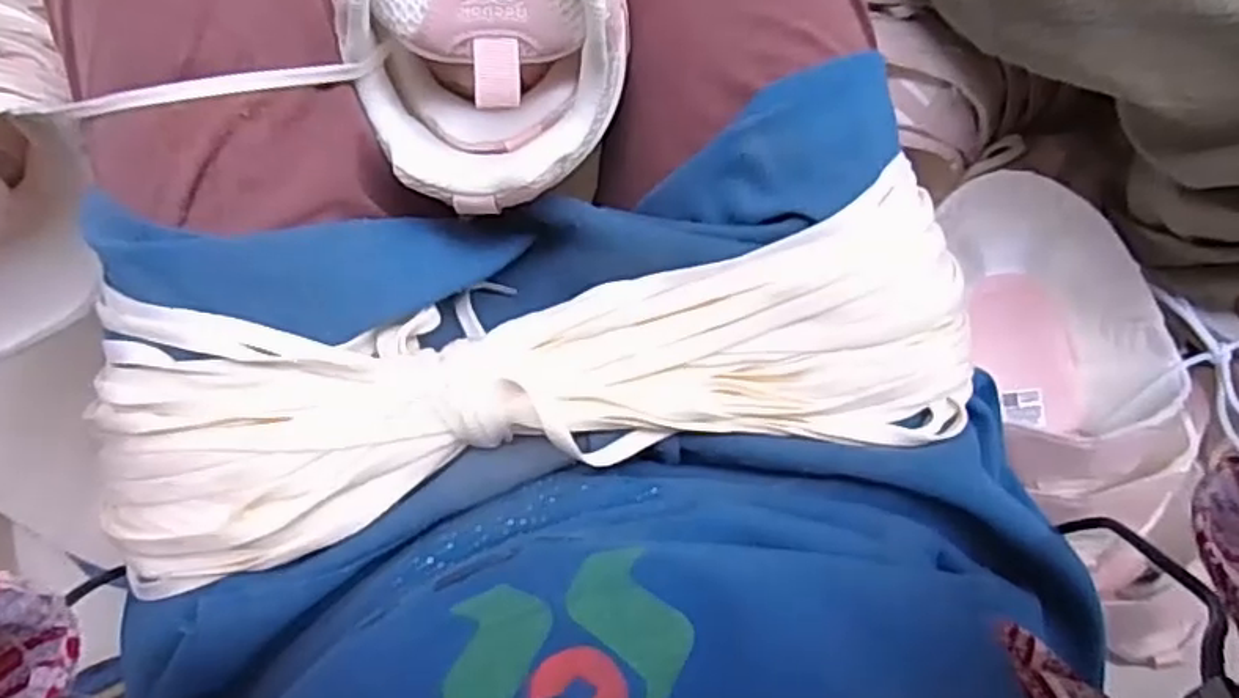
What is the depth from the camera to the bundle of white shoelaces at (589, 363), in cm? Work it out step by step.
Edge pixels: (98, 445), (965, 302)
Physical size across the line of sight ≈ 33.3 cm
Size in pixels = √((965 − 98)² + (445 − 302)²) = 879 px
Focal length ≈ 880 px
Depth = focal length × physical size / size in pixels = 880 × 33.3 / 879 = 33.3 cm
